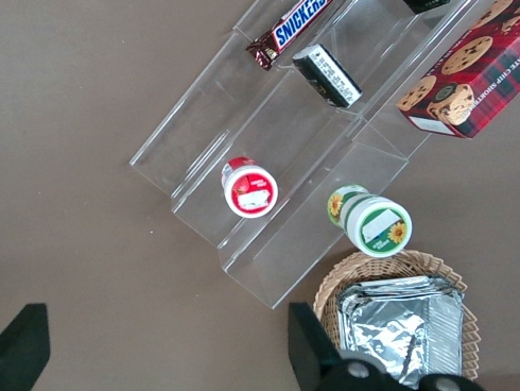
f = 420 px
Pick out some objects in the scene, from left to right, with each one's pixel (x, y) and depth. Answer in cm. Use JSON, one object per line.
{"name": "chocolate bar", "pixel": [317, 66], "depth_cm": 42.4}
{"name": "round wicker basket", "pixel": [359, 267], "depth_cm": 63.4}
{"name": "white green plastic jar", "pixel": [379, 226], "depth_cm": 37.7}

